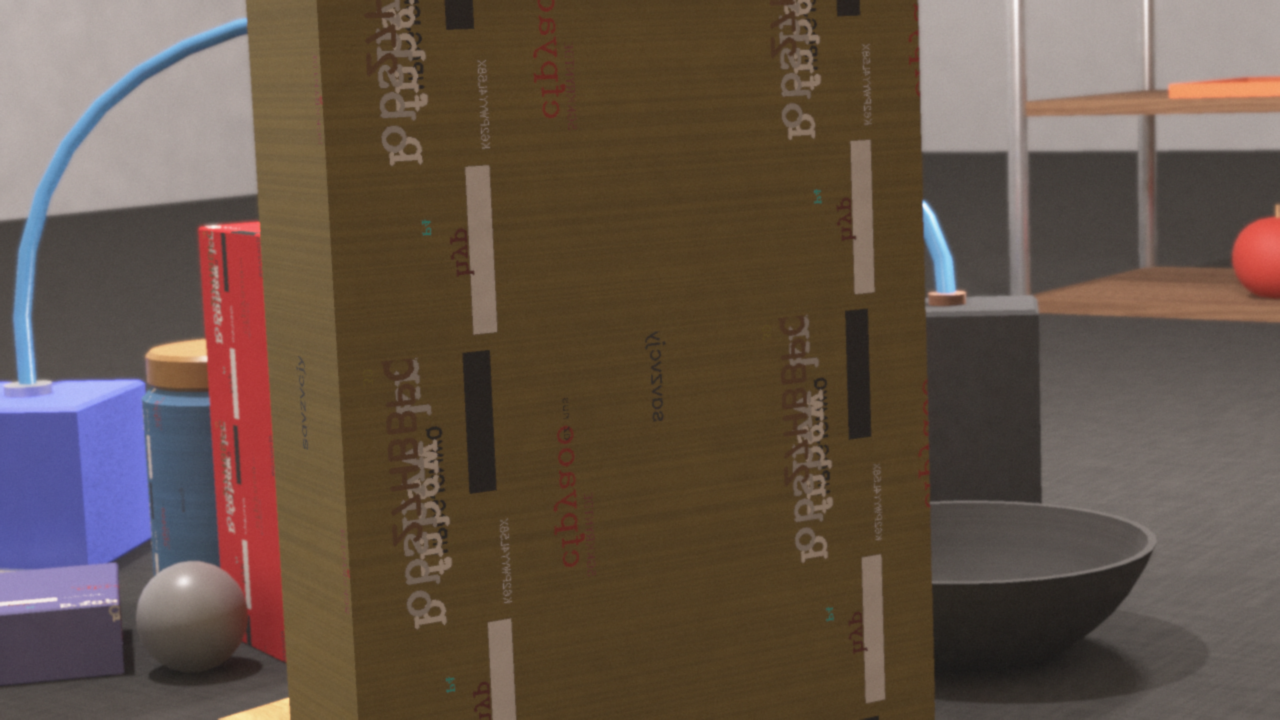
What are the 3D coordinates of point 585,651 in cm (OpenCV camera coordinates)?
(-1.5, 8.2, 64.7)

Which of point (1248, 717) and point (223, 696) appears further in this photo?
point (223, 696)

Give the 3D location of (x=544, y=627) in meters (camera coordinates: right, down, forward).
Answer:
(-0.027, 0.074, 0.640)

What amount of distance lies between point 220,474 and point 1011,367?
34.1 cm

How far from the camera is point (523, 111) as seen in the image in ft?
2.038

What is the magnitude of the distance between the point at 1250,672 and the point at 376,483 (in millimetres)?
379

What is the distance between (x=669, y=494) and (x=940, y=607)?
194 mm

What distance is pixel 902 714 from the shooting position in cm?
70.5

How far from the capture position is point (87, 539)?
1068 mm

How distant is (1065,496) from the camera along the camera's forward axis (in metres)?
1.166

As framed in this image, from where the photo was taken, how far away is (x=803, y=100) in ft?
2.183

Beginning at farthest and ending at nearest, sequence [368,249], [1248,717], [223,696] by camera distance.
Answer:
[223,696]
[1248,717]
[368,249]

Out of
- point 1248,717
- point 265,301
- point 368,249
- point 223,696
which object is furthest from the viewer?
point 223,696

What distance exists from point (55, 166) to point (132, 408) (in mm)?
126

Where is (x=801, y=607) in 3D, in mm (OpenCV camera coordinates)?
(48, 73, 683)

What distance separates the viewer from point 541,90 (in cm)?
62.3

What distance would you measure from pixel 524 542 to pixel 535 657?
3.3cm

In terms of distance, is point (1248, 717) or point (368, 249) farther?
point (1248, 717)

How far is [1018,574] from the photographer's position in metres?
0.929

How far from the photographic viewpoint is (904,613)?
702mm

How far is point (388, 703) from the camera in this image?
2.030 ft

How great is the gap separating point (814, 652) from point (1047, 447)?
0.644 metres
